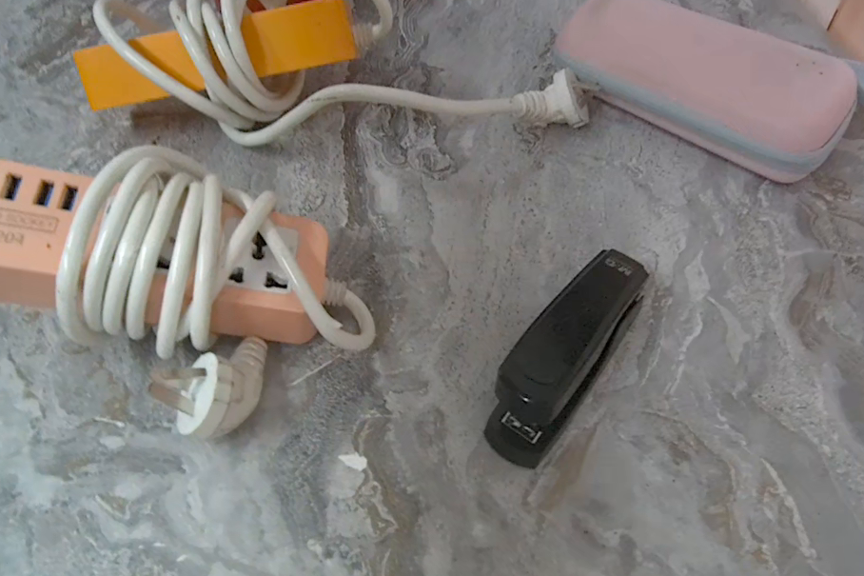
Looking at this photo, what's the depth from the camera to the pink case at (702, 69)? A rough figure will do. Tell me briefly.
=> Estimated at 37cm.
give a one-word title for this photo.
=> tabletop
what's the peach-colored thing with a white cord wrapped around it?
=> it's a power strip with sockets and usb ports.
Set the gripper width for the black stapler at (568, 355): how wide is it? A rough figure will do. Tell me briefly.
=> I'd put it at 3cm.
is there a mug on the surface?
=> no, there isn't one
